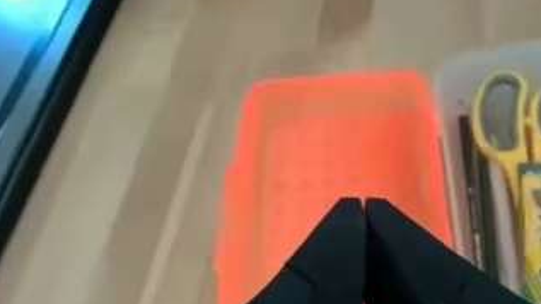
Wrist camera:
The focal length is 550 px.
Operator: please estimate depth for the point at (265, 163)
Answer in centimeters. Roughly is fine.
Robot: 41
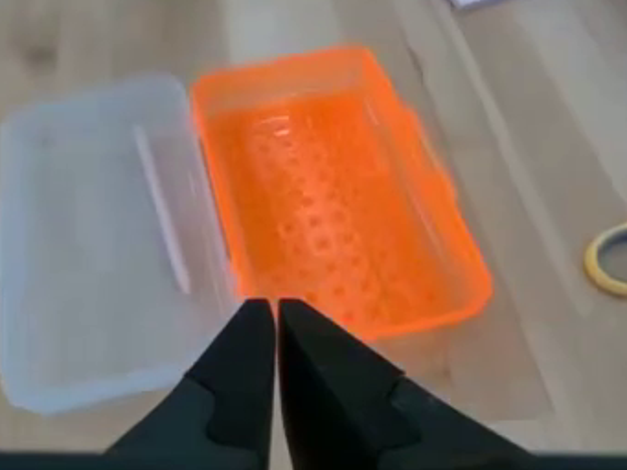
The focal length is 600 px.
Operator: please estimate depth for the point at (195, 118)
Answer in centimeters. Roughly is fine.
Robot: 44
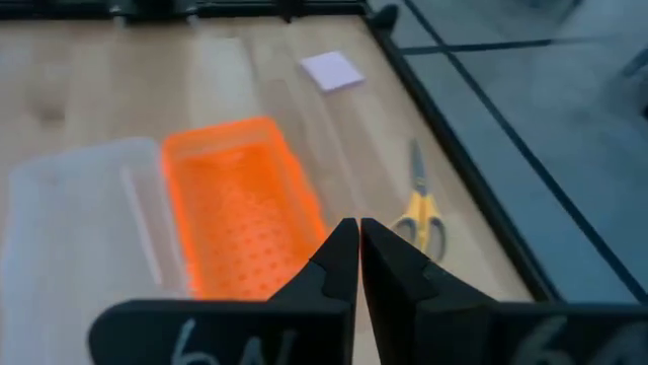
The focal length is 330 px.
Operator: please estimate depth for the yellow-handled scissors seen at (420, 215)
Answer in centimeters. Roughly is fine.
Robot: 41
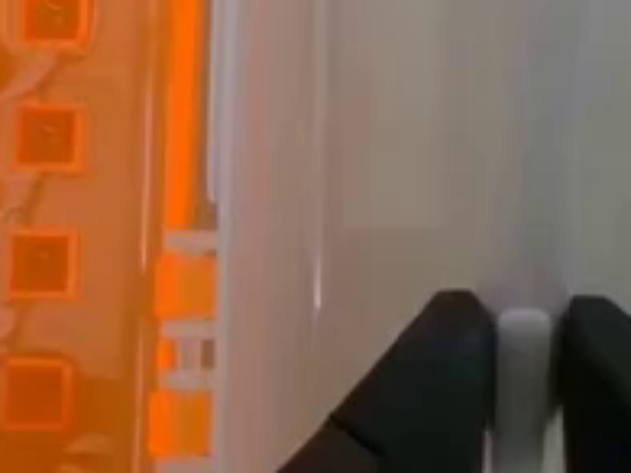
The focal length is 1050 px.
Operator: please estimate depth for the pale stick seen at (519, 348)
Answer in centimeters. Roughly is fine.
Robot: 10
